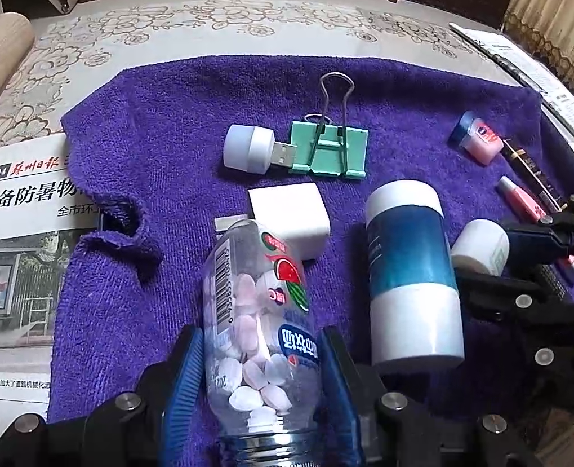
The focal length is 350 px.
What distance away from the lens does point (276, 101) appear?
198 mm

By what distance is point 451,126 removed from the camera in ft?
0.760

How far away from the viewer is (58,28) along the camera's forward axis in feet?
0.905

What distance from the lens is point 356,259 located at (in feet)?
0.510

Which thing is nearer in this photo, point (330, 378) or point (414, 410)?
point (414, 410)

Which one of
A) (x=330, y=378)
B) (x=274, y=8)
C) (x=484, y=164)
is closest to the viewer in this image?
(x=330, y=378)

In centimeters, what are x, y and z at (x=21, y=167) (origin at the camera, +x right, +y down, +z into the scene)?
(-16.1, -4.3, 16.3)

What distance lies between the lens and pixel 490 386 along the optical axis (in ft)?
0.424

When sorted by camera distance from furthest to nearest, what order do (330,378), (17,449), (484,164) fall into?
1. (484,164)
2. (330,378)
3. (17,449)

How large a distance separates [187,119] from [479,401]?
20.4cm

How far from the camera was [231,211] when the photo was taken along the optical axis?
159mm

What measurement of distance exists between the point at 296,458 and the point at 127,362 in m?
0.057

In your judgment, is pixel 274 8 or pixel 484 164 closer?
pixel 484 164

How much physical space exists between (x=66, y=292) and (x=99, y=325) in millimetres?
17

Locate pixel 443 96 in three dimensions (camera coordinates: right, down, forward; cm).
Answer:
(11.8, -10.2, 22.5)

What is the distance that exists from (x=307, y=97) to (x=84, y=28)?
0.270 meters

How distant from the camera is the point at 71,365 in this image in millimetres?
83

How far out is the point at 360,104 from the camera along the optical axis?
0.217m

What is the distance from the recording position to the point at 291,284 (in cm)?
11.0

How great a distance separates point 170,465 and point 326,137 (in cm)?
15.8

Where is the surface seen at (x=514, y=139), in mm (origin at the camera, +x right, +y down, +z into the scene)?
(189, -79, 234)

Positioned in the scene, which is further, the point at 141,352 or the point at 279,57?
the point at 279,57

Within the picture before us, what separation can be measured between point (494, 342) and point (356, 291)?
7.7 centimetres
